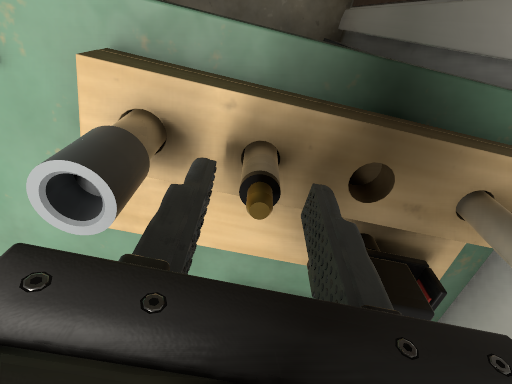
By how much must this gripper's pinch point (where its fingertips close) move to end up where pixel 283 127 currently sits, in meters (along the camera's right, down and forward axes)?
(0.013, -0.035, 0.021)

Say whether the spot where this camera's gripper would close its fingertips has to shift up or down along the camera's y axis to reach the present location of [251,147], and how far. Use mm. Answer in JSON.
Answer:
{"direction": "up", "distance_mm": 24}

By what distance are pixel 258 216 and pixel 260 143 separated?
0.188ft

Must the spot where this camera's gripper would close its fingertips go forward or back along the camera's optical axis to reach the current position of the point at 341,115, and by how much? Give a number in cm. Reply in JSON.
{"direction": "forward", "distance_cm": 2.0}

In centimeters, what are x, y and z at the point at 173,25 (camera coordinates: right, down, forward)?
(-4.8, -9.8, 18.2)

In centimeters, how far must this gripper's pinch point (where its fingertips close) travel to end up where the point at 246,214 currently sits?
8.2

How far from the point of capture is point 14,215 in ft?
0.827

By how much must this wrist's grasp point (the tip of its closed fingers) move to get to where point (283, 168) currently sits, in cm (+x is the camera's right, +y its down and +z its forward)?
(1.4, -1.3, 3.4)

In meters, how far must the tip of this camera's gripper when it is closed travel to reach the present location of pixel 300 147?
0.043

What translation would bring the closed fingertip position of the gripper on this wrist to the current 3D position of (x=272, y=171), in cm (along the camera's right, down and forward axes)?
(0.6, -0.9, -0.2)

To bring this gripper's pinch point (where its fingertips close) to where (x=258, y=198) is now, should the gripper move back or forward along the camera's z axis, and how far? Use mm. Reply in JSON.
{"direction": "back", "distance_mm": 19}

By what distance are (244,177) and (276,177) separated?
0.61 inches

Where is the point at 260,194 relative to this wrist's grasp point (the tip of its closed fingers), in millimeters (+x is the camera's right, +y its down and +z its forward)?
(0, 3, -17)

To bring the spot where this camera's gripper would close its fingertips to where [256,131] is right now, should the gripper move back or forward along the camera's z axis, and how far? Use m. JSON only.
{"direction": "forward", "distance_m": 0.023}

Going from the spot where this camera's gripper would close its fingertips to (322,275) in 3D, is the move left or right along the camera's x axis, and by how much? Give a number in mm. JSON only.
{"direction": "right", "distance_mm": 21}

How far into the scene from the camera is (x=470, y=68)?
33.4 centimetres

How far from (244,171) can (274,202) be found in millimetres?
22

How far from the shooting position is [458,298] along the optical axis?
28.8 centimetres

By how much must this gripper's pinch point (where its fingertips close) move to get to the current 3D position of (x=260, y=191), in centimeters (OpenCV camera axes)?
(0.0, 0.1, -1.5)

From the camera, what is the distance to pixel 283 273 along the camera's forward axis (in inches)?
10.91
